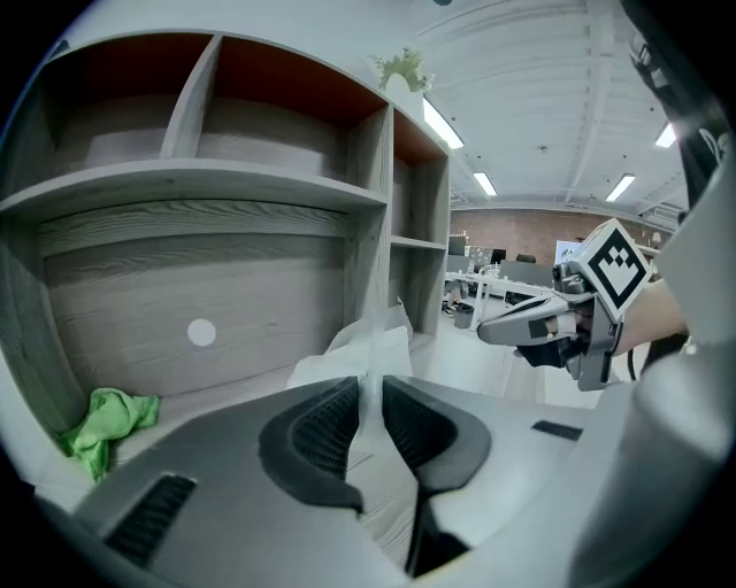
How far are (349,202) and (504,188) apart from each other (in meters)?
5.098

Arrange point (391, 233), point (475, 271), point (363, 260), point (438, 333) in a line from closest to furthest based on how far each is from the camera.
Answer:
point (363, 260), point (391, 233), point (438, 333), point (475, 271)

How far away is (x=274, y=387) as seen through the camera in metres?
0.275

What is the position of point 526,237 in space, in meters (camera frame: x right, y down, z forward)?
(3.993, -1.453, 3.388)

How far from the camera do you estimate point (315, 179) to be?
0.185m

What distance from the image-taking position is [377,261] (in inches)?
12.22

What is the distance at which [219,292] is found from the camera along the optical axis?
0.772 ft

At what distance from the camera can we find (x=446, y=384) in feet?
1.001

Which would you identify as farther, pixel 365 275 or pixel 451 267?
pixel 451 267

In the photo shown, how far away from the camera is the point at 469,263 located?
7.199 feet

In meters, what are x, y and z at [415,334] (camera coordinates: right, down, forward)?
(0.148, 0.128, 0.526)

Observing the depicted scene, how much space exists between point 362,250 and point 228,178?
0.810 feet

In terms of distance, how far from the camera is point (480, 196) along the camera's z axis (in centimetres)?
371.8

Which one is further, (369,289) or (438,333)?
(438,333)

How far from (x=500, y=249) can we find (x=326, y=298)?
4924 millimetres

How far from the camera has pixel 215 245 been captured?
0.715 feet

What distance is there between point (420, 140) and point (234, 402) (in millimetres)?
675

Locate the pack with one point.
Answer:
(366, 357)
